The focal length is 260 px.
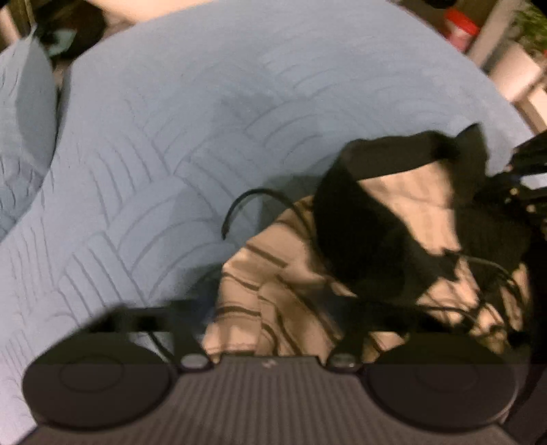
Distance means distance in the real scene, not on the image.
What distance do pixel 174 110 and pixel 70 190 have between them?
122 mm

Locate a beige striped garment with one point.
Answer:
[274, 291]

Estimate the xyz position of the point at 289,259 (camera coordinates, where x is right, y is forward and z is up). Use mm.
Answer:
(10, 143, -16)

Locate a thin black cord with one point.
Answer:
(262, 190)

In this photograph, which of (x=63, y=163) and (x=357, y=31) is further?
(x=357, y=31)

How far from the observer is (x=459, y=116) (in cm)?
24.6

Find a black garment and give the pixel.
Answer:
(359, 233)

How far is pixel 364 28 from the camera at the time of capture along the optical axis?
298 millimetres

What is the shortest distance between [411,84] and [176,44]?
307 millimetres

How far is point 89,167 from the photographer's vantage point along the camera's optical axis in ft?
0.601

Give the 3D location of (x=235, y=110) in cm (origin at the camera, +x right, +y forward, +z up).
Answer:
(-3.2, 20.9, 10.9)

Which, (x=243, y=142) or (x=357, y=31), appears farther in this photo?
(x=357, y=31)

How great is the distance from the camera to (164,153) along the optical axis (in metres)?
0.191

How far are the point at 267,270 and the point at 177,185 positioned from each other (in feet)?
0.322

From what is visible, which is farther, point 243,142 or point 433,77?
point 433,77

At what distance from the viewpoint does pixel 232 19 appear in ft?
0.893

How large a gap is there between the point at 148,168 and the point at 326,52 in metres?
0.248

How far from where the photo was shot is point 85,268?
0.157 metres

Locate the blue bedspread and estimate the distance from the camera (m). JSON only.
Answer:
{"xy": [205, 137], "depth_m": 0.198}

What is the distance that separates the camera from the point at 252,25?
0.266m

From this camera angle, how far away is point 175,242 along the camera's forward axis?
169 millimetres
